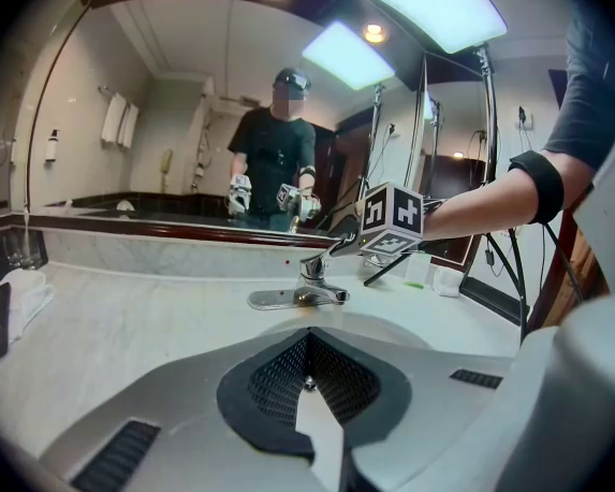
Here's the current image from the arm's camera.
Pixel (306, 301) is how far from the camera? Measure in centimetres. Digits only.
37.0
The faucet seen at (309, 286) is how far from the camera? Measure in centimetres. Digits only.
33.3
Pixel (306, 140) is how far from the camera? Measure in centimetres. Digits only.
93.1
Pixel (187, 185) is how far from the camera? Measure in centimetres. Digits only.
137.4
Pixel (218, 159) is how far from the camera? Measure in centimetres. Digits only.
169.0
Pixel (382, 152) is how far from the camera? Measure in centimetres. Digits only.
98.7
